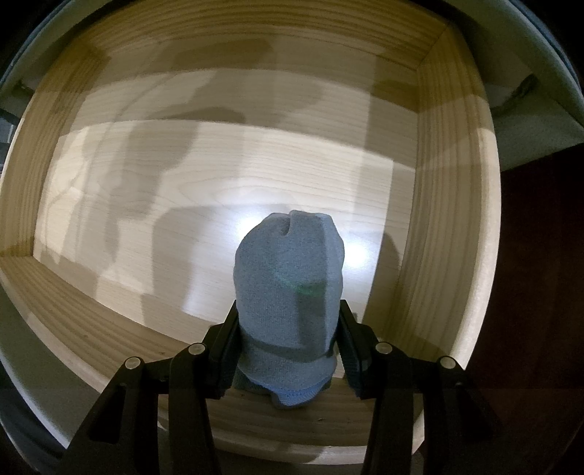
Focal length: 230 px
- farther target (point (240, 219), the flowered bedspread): not found
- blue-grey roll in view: Y
